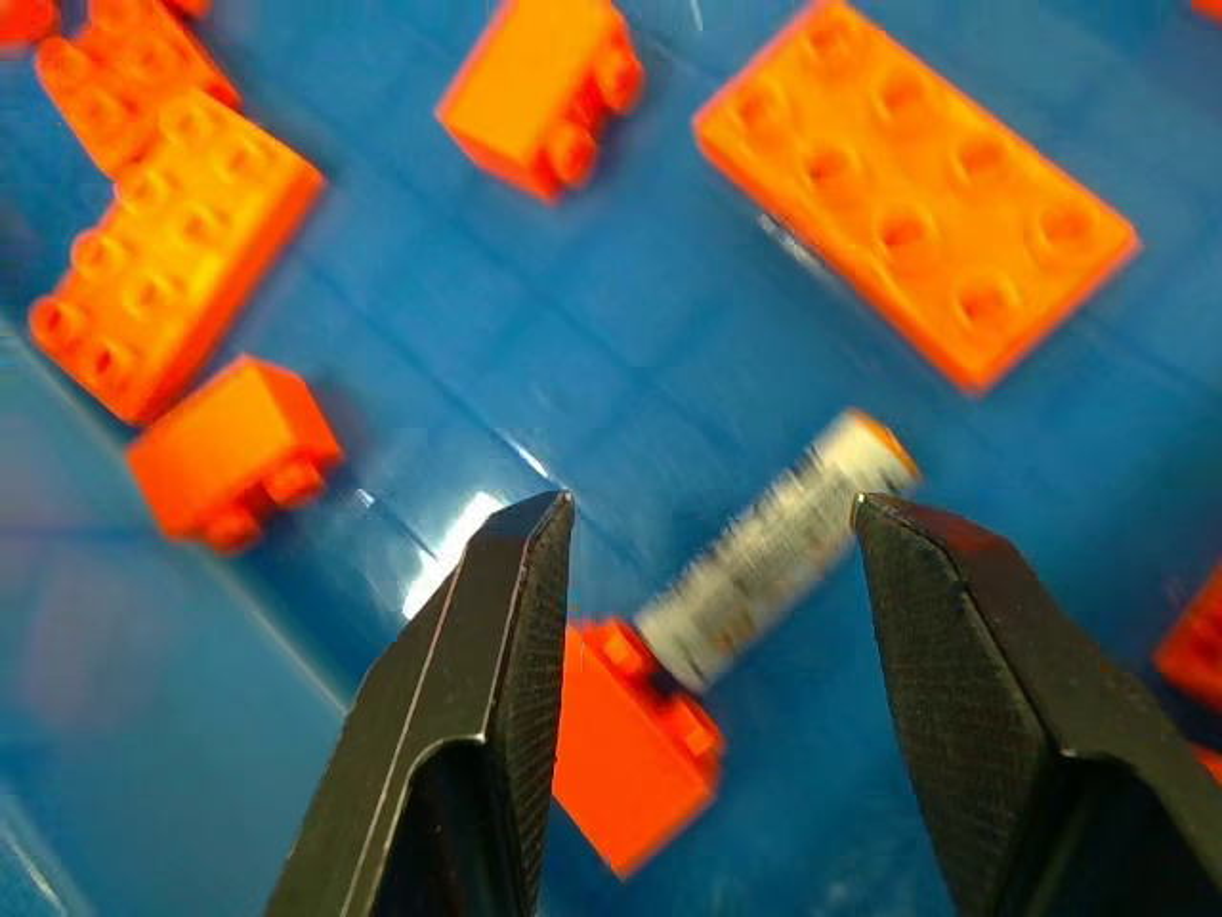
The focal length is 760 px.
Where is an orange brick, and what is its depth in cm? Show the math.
Position in the image: (965, 237)
Edge pixels: (763, 51), (1061, 320)
Span in the image = sqrt((1061 - 763)^2 + (320 - 51)^2) = 401 px
Actual span ≈ 6.7 cm
Depth = focal length * actual span / span in the image = 760 * 6.7 / 401 = 12.7 cm
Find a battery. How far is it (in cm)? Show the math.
Position in the image: (778, 549)
Edge pixels: (661, 663), (895, 436)
Span in the image = sqrt((895 - 661)^2 + (663 - 436)^2) = 326 px
Actual span ≈ 5.3 cm
Depth = focal length * actual span / span in the image = 760 * 5.3 / 326 = 12.4 cm
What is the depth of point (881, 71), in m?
0.125
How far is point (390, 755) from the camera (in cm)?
6.0
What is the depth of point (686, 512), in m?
0.135
